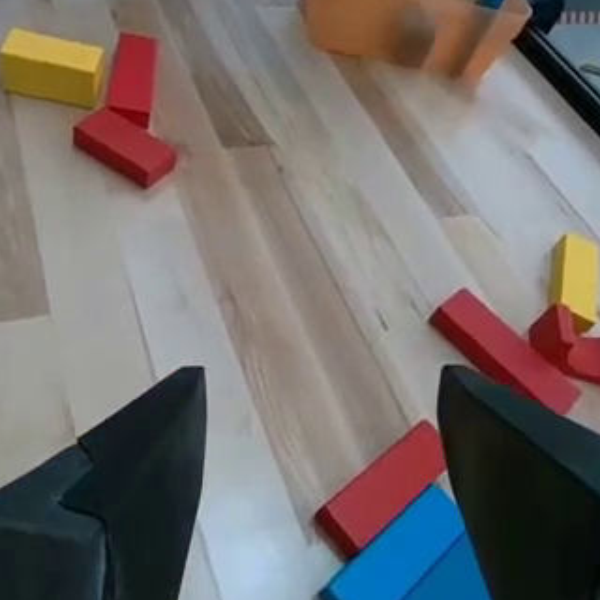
which one's farther from the fingertips, the red block at column 374, row 499 or the yellow block at column 49, row 64?
Answer:
the yellow block
If the robot picked up the yellow block at column 49, row 64 and set it down at the blue block at column 381, row 574, would the object move farther from the camera or closer to the camera?
Answer:
closer
Given that the yellow block at column 49, row 64 won't move, must the blue block at column 381, row 574 go left or right to reach it?
Answer:
left
Which vertical image direction should the gripper follow to line up with the blue block at column 381, row 574?
Answer:
down
